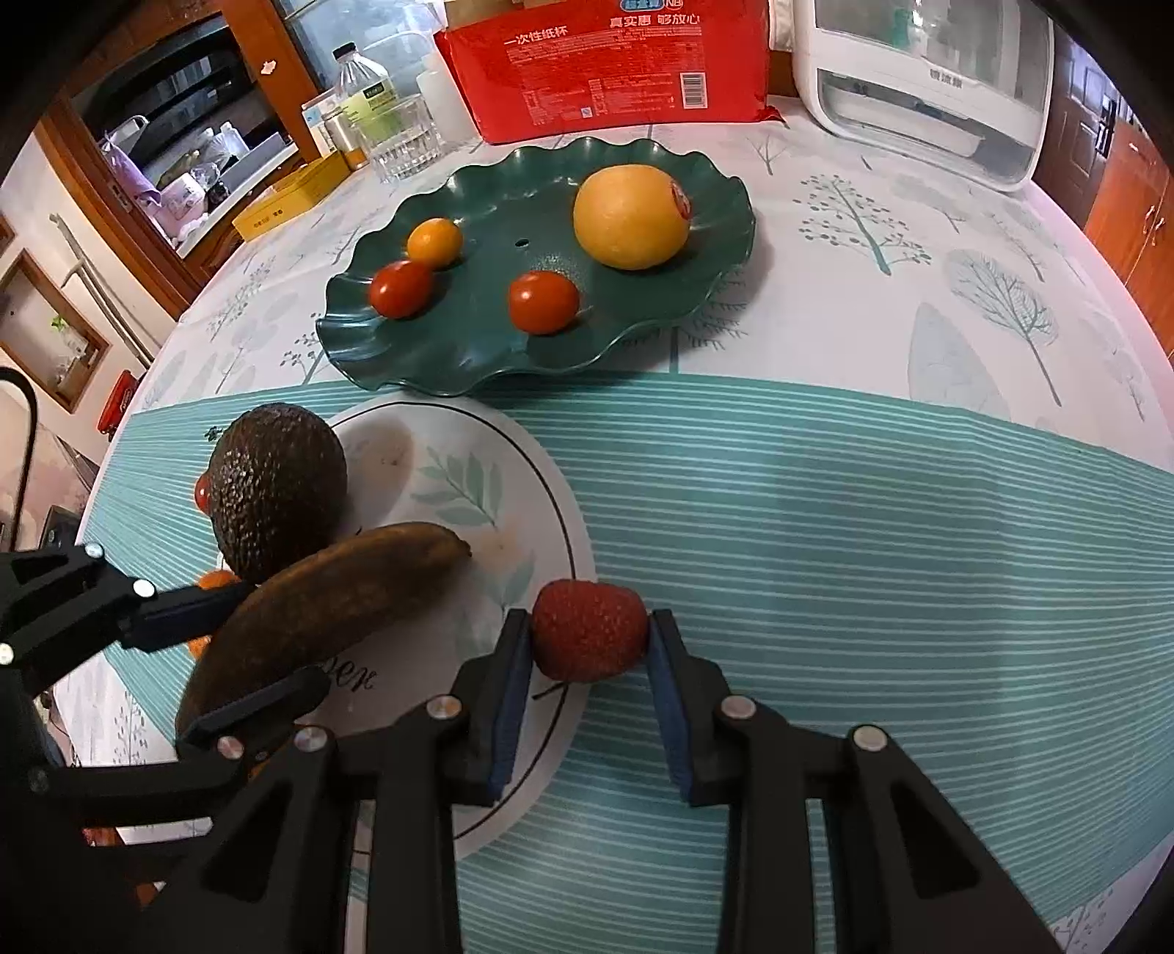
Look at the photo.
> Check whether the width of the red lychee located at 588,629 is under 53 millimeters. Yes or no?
Yes.
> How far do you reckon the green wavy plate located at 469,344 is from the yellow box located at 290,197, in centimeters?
50.8 centimeters.
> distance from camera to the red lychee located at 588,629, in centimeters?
10.6 centimeters.
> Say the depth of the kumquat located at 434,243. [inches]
8.2 inches.
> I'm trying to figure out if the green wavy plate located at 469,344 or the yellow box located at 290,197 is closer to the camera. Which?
The green wavy plate.
